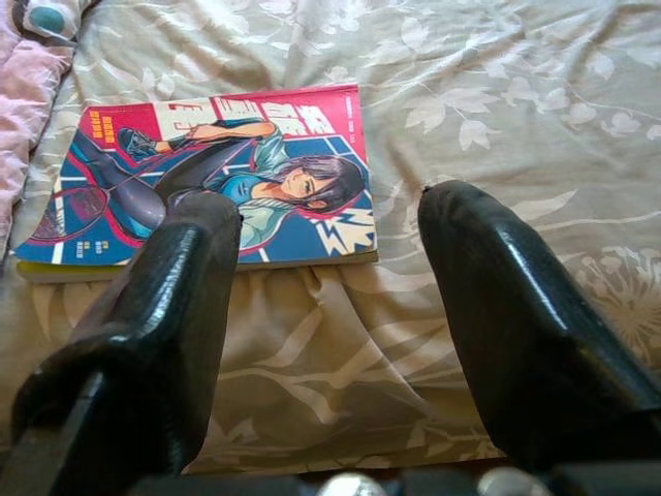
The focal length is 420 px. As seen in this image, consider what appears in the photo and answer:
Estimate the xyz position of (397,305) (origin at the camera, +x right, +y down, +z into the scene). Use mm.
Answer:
(41, 36, 241)

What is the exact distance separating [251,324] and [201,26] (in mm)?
302

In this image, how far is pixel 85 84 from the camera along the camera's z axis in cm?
34.3

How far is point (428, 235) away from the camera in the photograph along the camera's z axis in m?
0.099

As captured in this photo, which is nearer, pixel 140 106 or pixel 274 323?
pixel 274 323

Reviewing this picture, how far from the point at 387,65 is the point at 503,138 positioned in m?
0.118

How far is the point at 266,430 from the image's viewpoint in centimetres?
25.7

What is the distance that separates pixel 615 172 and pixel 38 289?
14.77 inches

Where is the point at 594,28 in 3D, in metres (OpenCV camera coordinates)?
(0.234, -0.189, 0.353)

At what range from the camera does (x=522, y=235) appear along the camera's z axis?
0.067m

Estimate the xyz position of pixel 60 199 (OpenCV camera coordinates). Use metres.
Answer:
(-0.175, -0.030, 0.268)

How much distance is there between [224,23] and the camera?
0.385 metres

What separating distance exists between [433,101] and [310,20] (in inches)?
6.14

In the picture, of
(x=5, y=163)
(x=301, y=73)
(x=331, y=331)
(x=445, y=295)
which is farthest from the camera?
(x=301, y=73)

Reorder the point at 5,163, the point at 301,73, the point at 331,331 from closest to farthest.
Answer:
the point at 331,331 → the point at 5,163 → the point at 301,73

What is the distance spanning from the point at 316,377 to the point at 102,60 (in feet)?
1.097

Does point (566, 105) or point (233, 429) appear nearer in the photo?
point (233, 429)

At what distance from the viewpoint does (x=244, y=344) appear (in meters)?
0.232

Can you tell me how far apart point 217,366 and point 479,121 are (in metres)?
0.285

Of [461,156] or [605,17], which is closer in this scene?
[461,156]

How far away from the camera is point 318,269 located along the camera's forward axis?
242 millimetres

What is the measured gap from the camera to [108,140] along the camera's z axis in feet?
0.971

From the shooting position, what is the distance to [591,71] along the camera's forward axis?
32.4cm
